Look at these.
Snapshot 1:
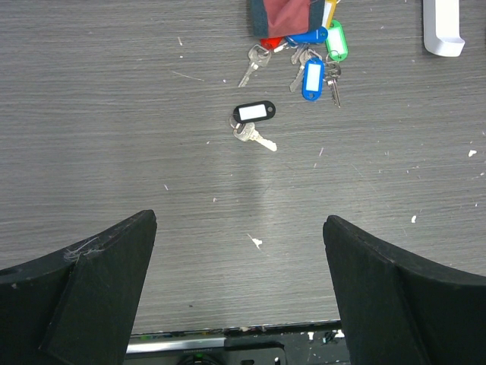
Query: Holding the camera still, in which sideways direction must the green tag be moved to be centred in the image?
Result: Left
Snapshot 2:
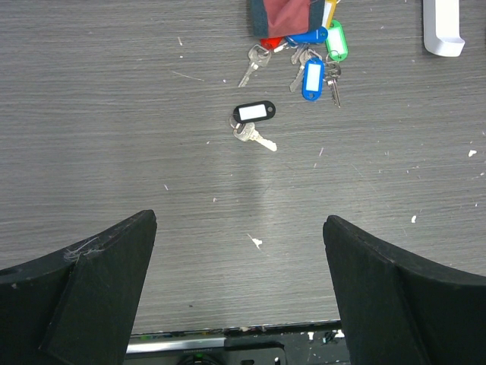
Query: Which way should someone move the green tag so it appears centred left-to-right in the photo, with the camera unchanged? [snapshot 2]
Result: Left
